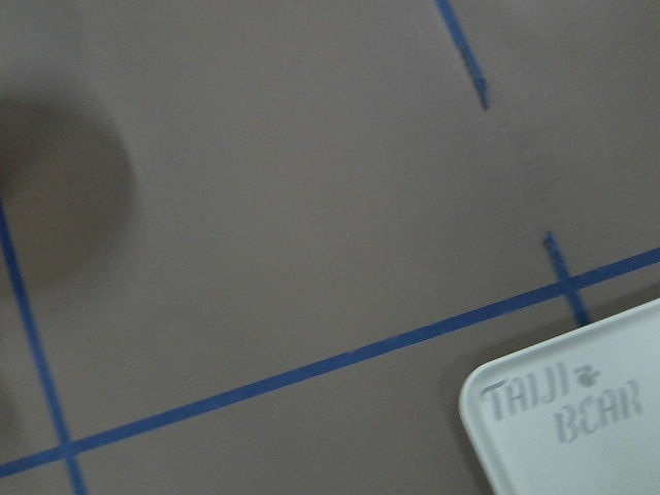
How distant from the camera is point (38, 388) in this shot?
37.4cm

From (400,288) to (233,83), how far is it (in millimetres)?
210

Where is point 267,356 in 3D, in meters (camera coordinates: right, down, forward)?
(-0.047, 0.080, 0.362)

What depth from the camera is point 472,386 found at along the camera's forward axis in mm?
342

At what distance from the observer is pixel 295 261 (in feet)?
1.21

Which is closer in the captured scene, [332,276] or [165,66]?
[332,276]

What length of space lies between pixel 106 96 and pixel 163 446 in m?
0.28

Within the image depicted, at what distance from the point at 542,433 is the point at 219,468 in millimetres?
236

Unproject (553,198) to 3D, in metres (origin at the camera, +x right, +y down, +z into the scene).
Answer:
(0.165, -0.038, 0.355)

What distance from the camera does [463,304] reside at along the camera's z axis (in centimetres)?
35.3

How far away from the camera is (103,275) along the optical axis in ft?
1.24

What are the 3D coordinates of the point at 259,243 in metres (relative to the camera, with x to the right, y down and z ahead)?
(-0.055, -0.005, 0.371)

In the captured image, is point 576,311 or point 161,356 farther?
point 161,356

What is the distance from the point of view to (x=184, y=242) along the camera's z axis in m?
0.38

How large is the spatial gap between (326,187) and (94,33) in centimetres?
23.7

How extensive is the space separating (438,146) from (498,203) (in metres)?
0.06

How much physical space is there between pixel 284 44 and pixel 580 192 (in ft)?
0.84

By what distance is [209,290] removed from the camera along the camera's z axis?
1.216ft

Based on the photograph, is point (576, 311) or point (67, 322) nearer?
point (576, 311)

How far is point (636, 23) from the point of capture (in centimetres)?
36.4

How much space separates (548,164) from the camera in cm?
35.8
